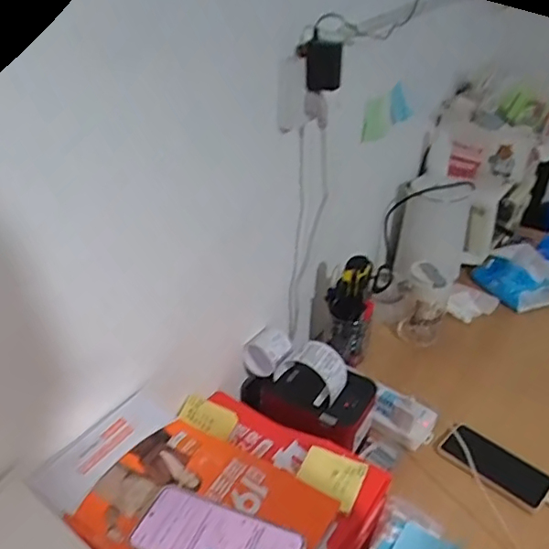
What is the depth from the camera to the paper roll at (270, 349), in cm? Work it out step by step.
Edges: (282, 331), (247, 373)
Real span across the line of sight ≈ 8.7 cm
Apparent span = √((282 - 247)² + (373 - 331)²) = 55 px
Focal length ≈ 570 px
Distance = focal length · real span / apparent span = 570 · 8.7 / 55 = 90.2 cm
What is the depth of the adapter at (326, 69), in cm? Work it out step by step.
Edges: (320, 39), (320, 92)
Real span across the line of sight ≈ 7.1 cm
Apparent span = 92 - 39 = 53 px
Distance = focal length · real span / apparent span = 570 · 7.1 / 53 = 76.4 cm
